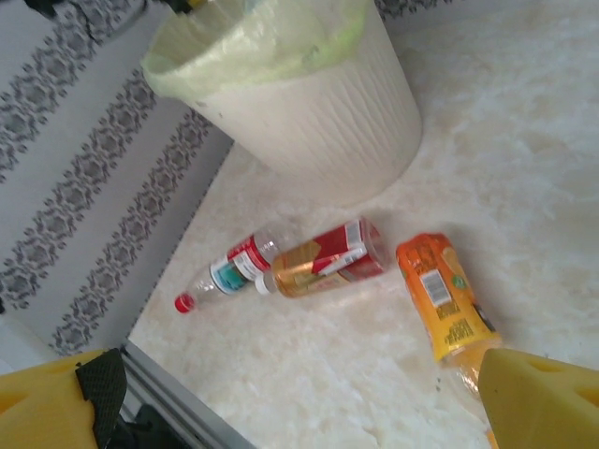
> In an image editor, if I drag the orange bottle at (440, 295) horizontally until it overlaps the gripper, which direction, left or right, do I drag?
Left
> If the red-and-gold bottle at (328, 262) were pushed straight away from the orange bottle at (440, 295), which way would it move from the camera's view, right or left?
Left
